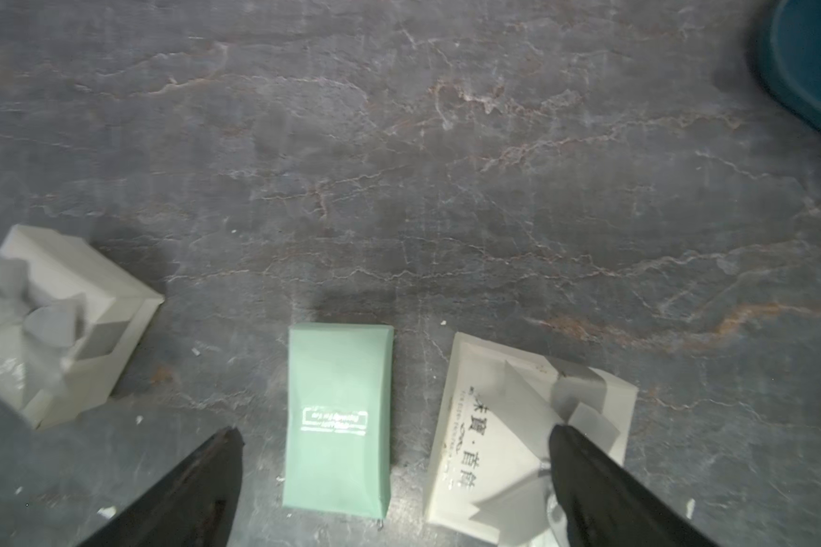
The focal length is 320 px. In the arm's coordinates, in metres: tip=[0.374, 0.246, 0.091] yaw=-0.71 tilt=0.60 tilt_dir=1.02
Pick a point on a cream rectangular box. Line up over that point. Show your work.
Cream rectangular box: at (474, 422)
Where the gripper would land: (416, 380)
Error right in the picture: about 0.028 m
Error up in the picture: about -0.008 m
Picture right, in the arm's axes = (cos(yaw), sin(yaw)) = (cos(-0.71), sin(-0.71)) = (0.758, -0.652)
Picture up, in the arm's axes = (-sin(yaw), cos(yaw)) = (0.652, 0.758)
Move = error right * picture right + error up * picture up = 0.028 * (0.758, -0.652) + (-0.008) * (0.652, 0.758) = (0.016, -0.024) m
Target = tip + move = (0.374, 0.246) + (0.016, -0.024) = (0.390, 0.222) m
Length of the move = sqrt(0.016^2 + (-0.024)^2) = 0.029 m
Lined up already (within 0.02 m)? 0.029 >= 0.02, so no
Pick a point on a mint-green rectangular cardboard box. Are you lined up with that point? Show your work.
Mint-green rectangular cardboard box: at (339, 417)
Where the gripper would land: (416, 380)
Error right in the picture: about -0.034 m
Error up in the picture: about -0.011 m
Picture right, in the arm's axes = (cos(yaw), sin(yaw)) = (cos(-0.71), sin(-0.71)) = (0.758, -0.652)
Picture up, in the arm's axes = (-sin(yaw), cos(yaw)) = (0.652, 0.758)
Move = error right * picture right + error up * picture up = -0.034 * (0.758, -0.652) + (-0.011) * (0.652, 0.758) = (-0.033, 0.014) m
Target = tip + move = (0.374, 0.246) + (-0.033, 0.014) = (0.341, 0.260) m
Length of the move = sqrt((-0.033)^2 + 0.014^2) = 0.036 m
Lined up (within 0.02 m)? 0.036 >= 0.02, so no
